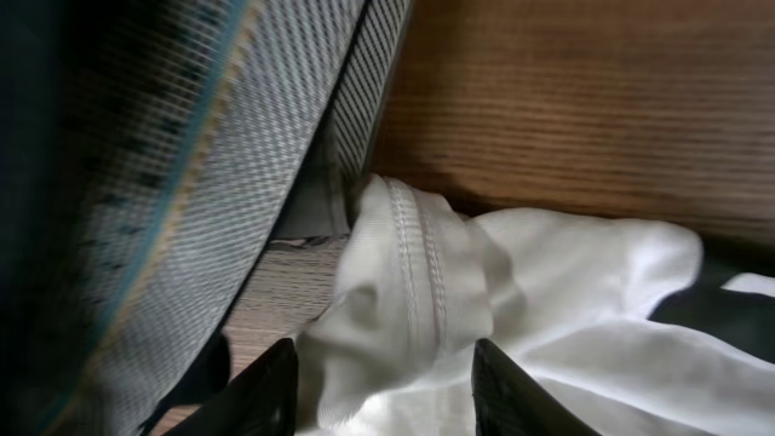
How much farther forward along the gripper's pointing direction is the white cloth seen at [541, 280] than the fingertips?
38 millimeters or so.

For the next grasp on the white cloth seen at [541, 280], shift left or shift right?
The white cloth seen at [541, 280]? right.

